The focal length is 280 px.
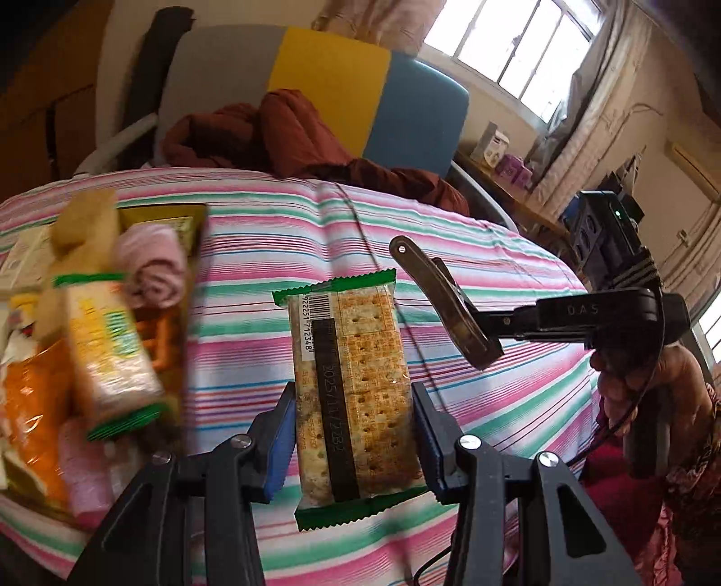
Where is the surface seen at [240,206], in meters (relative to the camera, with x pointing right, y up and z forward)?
(-0.146, 0.137, 0.315)

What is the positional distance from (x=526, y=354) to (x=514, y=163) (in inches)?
50.29

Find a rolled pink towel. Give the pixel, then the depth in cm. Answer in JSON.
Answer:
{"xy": [153, 266], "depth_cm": 14.2}

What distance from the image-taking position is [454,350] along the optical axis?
27.5 cm

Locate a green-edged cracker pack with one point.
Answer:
(113, 352)

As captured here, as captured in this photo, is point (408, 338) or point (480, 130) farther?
point (480, 130)

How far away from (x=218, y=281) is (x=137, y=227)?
94 millimetres

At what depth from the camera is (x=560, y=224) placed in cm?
109.5

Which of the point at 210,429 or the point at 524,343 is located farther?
the point at 524,343

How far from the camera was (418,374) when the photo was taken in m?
0.238

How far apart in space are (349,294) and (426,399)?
0.062 metres

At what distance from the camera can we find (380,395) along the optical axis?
0.355ft

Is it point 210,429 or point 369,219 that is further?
point 369,219

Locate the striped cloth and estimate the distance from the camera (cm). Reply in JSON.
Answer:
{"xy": [280, 235], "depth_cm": 30.0}

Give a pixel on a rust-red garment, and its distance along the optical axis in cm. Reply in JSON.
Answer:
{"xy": [289, 131], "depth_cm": 37.3}

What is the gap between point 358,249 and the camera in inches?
12.81

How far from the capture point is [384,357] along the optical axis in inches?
4.59

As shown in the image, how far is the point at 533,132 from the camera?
1.117 meters

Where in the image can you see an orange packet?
(32,406)

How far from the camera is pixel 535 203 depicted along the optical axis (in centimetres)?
110.2

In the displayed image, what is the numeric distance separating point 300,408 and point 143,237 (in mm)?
164

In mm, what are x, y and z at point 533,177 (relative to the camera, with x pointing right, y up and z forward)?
(1076, 816, 1259)

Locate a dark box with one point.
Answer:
(193, 259)
